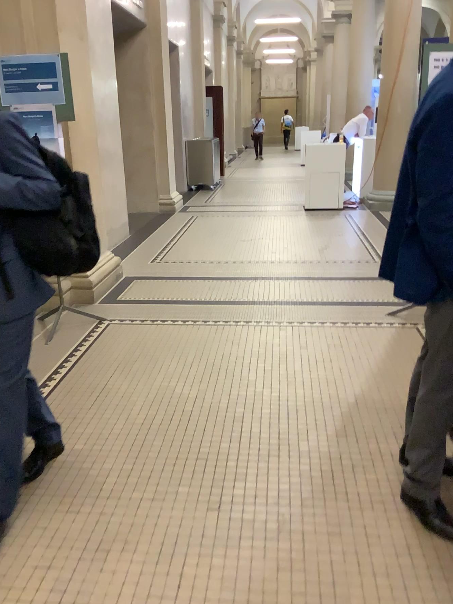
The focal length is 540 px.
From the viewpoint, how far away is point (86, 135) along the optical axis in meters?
4.38

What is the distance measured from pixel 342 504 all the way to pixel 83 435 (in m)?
1.23

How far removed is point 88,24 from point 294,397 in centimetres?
341

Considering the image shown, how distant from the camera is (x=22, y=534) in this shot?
6.42 feet

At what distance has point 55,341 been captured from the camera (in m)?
3.64

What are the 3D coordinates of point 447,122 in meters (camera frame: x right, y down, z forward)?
(0.64, -0.52, 1.54)

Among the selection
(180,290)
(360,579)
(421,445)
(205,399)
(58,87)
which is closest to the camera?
(360,579)

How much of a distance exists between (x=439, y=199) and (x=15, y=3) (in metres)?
3.39

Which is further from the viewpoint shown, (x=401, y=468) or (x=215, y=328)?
(x=215, y=328)

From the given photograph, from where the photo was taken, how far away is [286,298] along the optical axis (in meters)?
4.36

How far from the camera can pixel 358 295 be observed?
4.35 m

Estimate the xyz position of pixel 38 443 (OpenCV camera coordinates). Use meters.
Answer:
(-0.76, 0.57, 2.20)

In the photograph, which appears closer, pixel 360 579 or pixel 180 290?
pixel 360 579

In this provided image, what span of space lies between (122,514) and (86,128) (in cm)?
329

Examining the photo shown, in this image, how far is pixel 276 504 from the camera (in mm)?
2076

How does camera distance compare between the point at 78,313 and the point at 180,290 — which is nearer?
the point at 78,313

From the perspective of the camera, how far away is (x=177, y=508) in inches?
81.2

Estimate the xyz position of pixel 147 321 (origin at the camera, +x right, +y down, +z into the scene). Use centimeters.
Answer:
(-59, 14, 399)

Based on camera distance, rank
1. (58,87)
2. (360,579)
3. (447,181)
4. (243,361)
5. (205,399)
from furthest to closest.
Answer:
(58,87) → (243,361) → (205,399) → (360,579) → (447,181)

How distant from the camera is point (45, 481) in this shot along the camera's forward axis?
2239mm

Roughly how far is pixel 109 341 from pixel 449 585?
2.53m

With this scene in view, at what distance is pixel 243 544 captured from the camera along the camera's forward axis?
1.88 meters

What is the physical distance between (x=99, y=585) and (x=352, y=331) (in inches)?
97.3
